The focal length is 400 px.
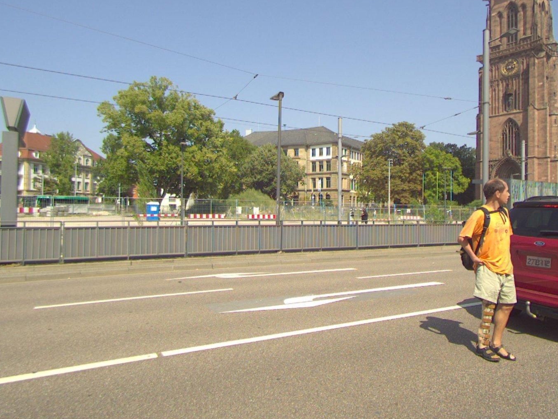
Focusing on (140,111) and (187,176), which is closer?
(140,111)

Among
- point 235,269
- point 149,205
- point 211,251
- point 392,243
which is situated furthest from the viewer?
point 149,205

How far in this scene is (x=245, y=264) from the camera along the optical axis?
10649 mm

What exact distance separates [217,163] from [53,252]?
59079 millimetres

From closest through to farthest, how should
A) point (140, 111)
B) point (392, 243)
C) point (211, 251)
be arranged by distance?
point (211, 251) → point (392, 243) → point (140, 111)

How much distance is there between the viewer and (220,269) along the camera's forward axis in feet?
31.9

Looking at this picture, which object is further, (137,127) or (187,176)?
(187,176)

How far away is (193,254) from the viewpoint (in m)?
10.8

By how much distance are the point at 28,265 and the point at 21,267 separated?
0.14 m

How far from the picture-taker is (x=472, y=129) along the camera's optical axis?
17.2 m

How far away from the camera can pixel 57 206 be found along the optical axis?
64.8 metres

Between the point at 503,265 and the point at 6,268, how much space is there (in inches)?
370

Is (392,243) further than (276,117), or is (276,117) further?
(392,243)

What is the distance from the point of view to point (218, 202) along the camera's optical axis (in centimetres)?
7696

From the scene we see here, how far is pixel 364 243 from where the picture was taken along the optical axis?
1409 centimetres

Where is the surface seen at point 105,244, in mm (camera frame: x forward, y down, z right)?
(9873, 794, -4135)

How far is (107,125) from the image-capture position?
61145 millimetres

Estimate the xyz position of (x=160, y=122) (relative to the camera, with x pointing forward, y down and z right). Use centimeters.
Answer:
(5973, -1234, -1735)

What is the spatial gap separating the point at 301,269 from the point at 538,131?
83431 millimetres

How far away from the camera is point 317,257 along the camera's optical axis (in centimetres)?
1197

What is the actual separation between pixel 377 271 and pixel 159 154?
53.5 metres

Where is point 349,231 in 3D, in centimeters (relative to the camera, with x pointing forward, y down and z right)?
(1332, 71, 235)

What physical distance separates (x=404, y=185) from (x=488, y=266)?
75.8 m
